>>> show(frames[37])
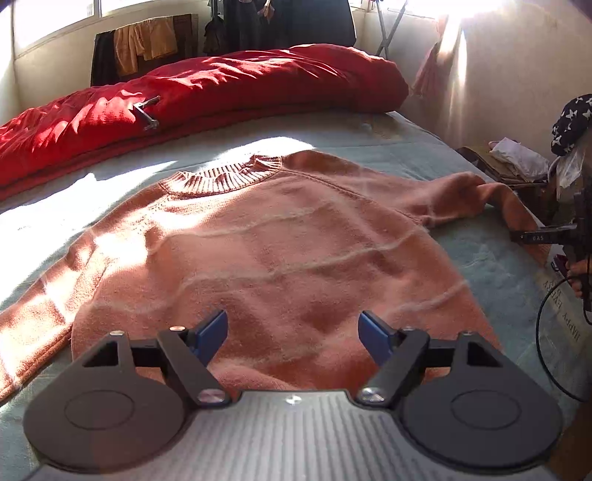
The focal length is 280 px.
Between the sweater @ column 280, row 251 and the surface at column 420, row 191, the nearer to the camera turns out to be the sweater @ column 280, row 251.
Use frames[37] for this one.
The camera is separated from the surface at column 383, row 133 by 637 mm.
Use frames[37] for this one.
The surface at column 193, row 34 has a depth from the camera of 1216 mm.
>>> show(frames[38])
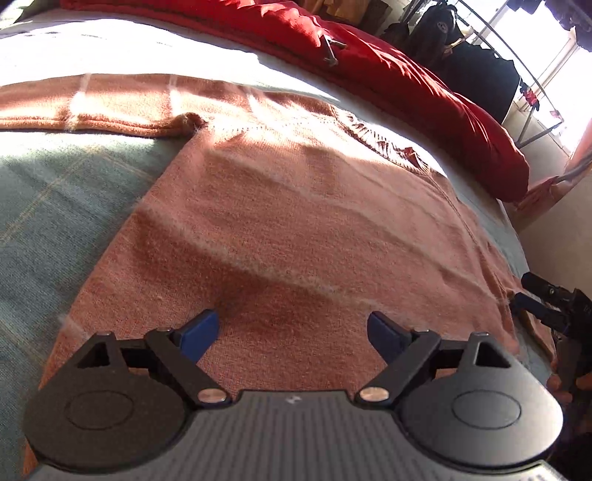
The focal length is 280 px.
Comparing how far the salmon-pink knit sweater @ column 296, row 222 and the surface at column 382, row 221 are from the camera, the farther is the surface at column 382, row 221.
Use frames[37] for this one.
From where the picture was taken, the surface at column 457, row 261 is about 326 mm away.
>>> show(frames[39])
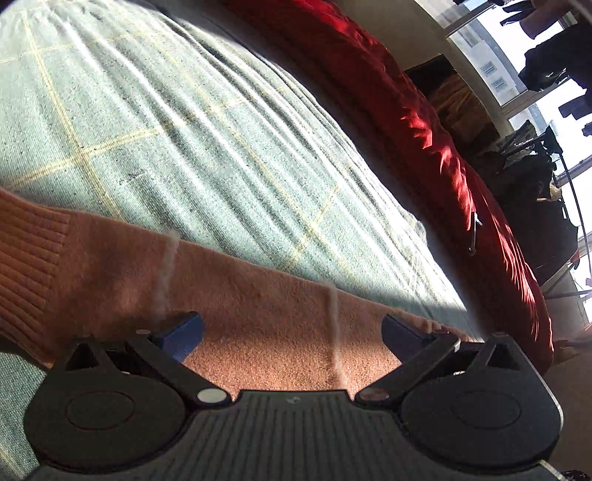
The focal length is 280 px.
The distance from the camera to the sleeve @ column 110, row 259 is 124 mm.
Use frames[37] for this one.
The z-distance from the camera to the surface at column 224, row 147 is 516 mm.
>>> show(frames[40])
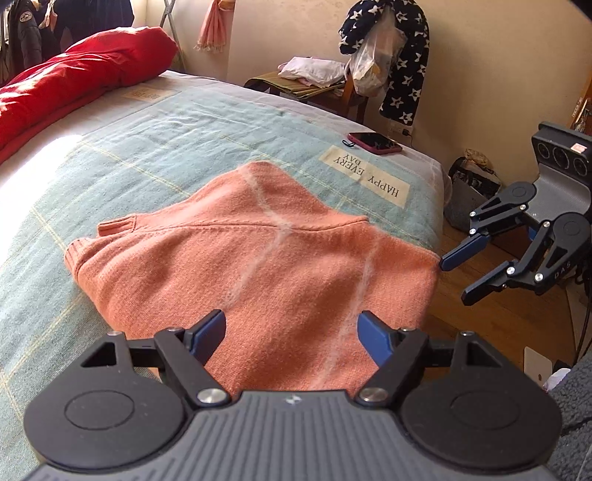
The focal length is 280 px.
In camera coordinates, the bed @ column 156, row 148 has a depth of 356 mm.
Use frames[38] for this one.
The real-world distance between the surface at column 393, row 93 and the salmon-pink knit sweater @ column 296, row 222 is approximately 564 mm.
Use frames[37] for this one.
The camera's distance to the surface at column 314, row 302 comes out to 257 mm.
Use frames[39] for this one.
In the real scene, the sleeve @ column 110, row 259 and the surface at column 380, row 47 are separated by 924 mm, point to point.
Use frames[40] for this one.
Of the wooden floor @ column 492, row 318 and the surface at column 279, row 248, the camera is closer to the surface at column 279, row 248.
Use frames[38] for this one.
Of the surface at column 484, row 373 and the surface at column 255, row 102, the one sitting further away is the surface at column 255, row 102.
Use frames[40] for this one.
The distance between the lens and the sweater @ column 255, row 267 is 215 mm.
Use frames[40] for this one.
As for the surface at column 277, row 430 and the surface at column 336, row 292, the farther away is the surface at column 336, row 292.
